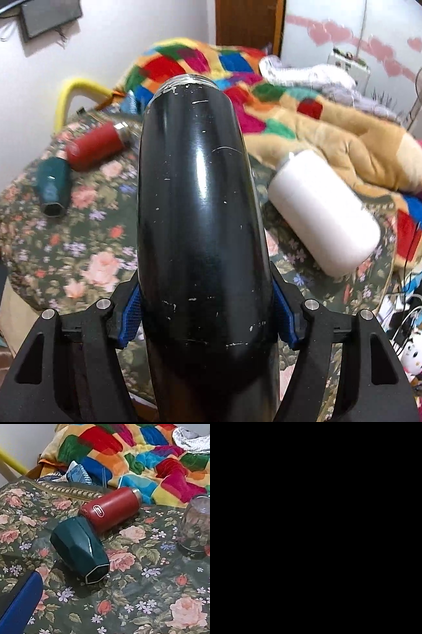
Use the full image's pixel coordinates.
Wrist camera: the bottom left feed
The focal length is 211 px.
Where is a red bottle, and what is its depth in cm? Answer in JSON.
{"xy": [110, 507], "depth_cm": 37.1}
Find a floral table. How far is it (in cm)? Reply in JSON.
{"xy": [130, 620], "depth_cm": 25.9}
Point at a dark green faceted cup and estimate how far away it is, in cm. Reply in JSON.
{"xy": [81, 550], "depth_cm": 28.3}
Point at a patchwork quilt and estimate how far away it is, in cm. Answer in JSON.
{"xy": [147, 452], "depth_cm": 91.5}
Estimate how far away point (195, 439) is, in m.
1.033
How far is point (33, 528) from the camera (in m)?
0.435
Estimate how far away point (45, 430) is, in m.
1.718
